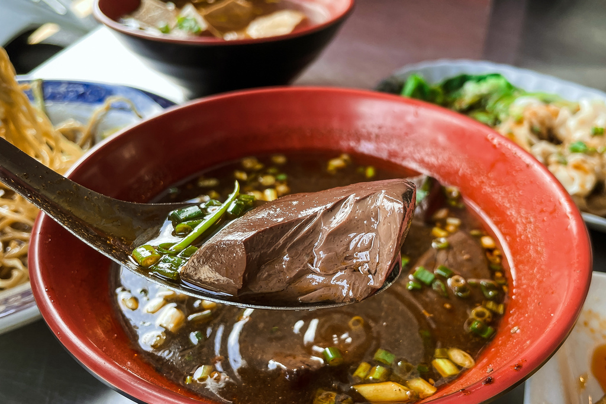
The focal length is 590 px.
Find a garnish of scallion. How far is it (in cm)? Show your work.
Location: (206, 222)
Opposite edges: (176, 251), (239, 190)
Size in pixels = sqrt((239 - 176)^2 + (251 - 190)^2) = 88 px
Actual size ≈ 2.2 cm
Depth = focal length * actual size / size in pixels = 590 * 2.2 / 88 = 14.8 cm
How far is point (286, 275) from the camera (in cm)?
14.0
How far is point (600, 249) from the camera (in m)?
0.19
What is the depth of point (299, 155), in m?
0.19
